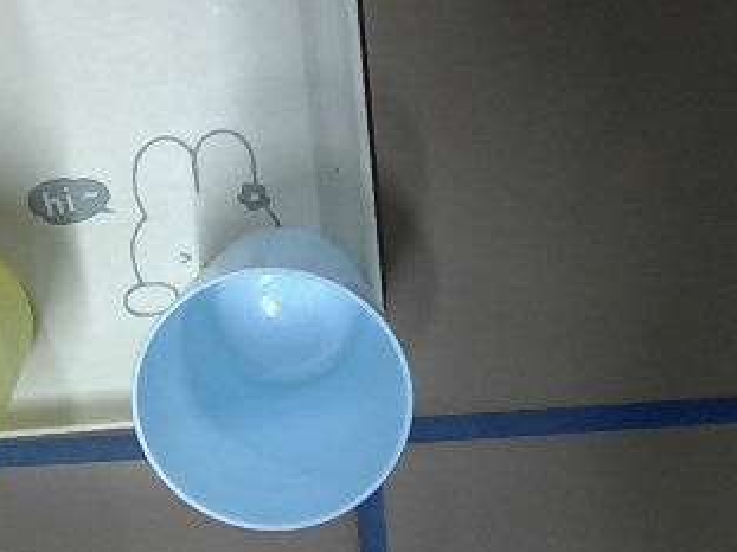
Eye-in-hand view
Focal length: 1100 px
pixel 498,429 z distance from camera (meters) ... 0.401
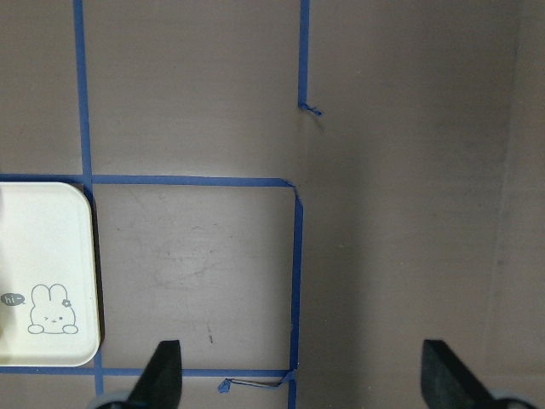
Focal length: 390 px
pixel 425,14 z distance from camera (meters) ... 0.426
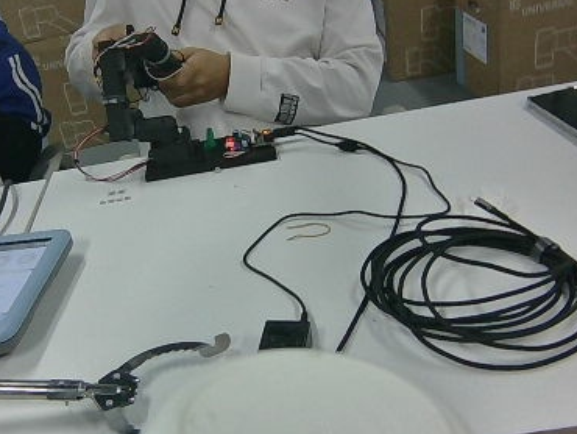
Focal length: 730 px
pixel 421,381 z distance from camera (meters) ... 0.669
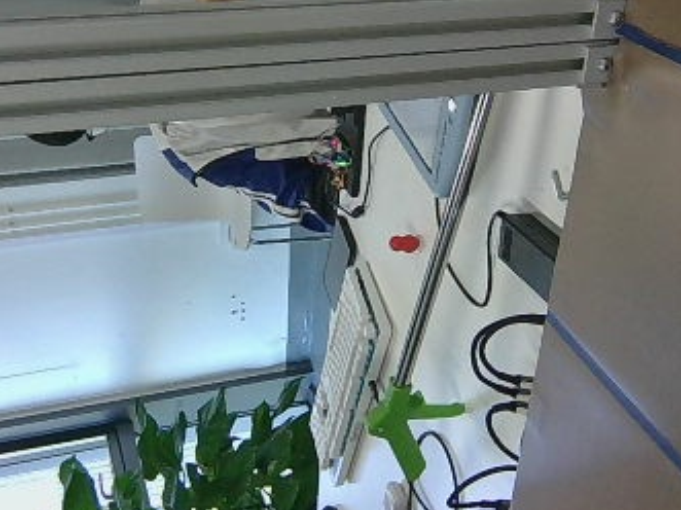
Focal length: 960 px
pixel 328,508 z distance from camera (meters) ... 1.710
